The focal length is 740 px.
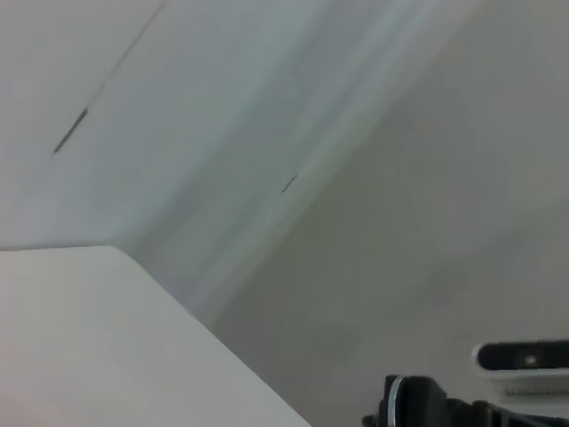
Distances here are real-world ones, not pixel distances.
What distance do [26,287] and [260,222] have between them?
75.7cm

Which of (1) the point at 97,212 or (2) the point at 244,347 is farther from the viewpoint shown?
(2) the point at 244,347

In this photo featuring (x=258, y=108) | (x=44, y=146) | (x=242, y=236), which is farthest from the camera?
(x=242, y=236)

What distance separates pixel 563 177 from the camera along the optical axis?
5.224 ft

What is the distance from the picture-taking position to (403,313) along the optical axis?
5.367 ft

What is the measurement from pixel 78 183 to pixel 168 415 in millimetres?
211

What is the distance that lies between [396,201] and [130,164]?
39.97 inches

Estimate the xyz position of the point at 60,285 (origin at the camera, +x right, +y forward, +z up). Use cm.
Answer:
(-19.5, 63.7, -6.2)

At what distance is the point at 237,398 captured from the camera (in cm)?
69.7

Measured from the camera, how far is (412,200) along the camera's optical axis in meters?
1.626

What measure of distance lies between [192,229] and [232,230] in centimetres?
19.4

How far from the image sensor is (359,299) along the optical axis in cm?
164.4

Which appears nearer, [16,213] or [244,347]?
[16,213]

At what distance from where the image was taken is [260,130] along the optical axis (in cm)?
94.4

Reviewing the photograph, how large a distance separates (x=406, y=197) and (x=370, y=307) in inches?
10.01

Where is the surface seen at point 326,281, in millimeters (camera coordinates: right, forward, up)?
(93, 1650, -152)

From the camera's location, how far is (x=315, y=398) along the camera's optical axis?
65.34 inches

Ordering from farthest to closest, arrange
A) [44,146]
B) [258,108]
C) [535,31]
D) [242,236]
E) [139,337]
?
[535,31]
[242,236]
[258,108]
[139,337]
[44,146]

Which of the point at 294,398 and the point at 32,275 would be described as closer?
the point at 32,275

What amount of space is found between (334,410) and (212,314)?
0.353 m

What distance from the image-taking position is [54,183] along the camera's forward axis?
1.958 ft

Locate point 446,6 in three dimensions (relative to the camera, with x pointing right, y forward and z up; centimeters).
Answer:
(28.4, 132.4, 36.3)

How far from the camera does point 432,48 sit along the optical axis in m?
1.492
